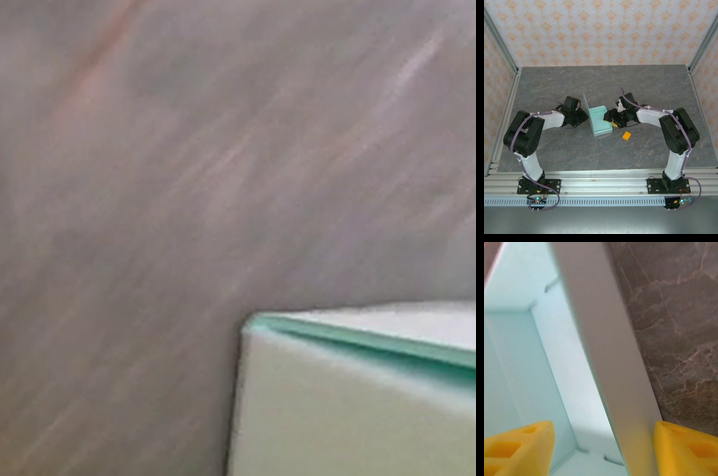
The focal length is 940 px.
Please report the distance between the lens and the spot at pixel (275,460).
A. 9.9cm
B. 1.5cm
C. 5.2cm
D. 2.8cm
A
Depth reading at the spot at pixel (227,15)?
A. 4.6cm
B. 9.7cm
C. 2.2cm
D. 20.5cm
B
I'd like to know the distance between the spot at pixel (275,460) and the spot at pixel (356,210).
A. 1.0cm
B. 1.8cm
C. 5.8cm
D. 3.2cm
D
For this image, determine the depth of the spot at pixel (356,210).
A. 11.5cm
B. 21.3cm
A
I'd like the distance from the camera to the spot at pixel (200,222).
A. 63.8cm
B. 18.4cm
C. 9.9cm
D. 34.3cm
C
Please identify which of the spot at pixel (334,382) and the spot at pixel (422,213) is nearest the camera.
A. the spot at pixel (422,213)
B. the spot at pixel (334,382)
B
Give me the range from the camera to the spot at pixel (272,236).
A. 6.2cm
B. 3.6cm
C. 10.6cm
C
